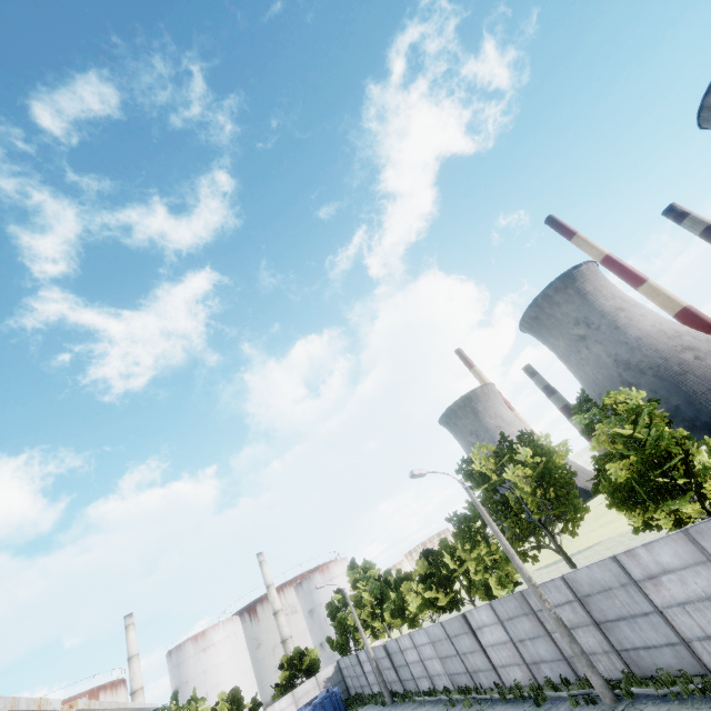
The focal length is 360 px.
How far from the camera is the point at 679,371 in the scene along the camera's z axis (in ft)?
229

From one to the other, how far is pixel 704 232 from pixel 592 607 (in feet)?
295

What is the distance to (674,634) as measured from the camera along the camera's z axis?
11922 millimetres

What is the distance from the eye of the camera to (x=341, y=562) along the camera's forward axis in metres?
78.3

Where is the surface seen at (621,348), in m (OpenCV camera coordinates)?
(58.47, -1.59, 78.12)

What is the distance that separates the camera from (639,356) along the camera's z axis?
247 ft

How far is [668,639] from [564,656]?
5.27 meters

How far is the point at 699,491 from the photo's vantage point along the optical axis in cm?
1209

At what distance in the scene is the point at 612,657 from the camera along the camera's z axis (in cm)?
1391

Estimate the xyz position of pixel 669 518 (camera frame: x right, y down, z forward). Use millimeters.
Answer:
(11297, 5859, 12797)

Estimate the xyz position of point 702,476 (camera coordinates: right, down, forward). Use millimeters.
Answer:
(12634, 4387, 12938)

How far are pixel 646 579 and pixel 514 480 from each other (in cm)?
642

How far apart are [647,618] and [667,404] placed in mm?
75614

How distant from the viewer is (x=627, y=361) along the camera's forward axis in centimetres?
7669

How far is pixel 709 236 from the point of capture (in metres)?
70.6

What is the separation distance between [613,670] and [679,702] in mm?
3347

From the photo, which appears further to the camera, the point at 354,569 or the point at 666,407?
the point at 666,407

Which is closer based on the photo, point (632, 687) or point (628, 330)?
point (632, 687)

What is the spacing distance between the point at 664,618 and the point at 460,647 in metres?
13.9

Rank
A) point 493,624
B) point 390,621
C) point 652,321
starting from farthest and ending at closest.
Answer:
point 652,321, point 390,621, point 493,624

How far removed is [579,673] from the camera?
1530 cm

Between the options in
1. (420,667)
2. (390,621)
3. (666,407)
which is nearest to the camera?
(420,667)
